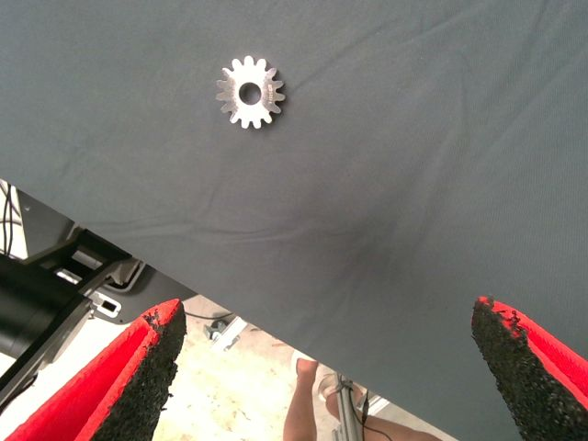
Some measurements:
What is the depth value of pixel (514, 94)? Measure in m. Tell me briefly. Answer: Relative to the camera, pixel (514, 94) sits at a depth of 0.278 metres.
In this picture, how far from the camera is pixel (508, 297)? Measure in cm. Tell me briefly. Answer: Pixel (508, 297) has a depth from the camera of 35.4 centimetres.
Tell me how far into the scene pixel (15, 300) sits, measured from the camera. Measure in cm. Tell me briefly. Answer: The z-distance from the camera to pixel (15, 300) is 51.6 centimetres.
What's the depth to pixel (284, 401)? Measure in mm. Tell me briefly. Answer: The camera is separated from pixel (284, 401) by 1509 millimetres.
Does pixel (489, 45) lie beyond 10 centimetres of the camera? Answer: Yes.
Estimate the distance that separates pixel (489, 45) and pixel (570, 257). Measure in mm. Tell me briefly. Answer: A straight line from pixel (489, 45) to pixel (570, 257) would be 217 millimetres long.
